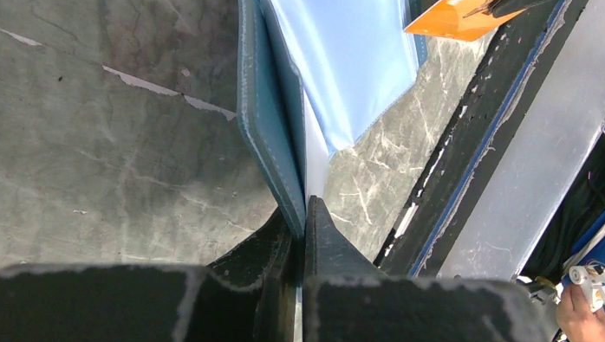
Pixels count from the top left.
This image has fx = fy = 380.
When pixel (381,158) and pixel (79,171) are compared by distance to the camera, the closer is pixel (79,171).
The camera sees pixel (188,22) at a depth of 4.9 inches.
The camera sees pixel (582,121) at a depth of 20.1 inches.
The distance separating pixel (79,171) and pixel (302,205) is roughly 2.9 inches.
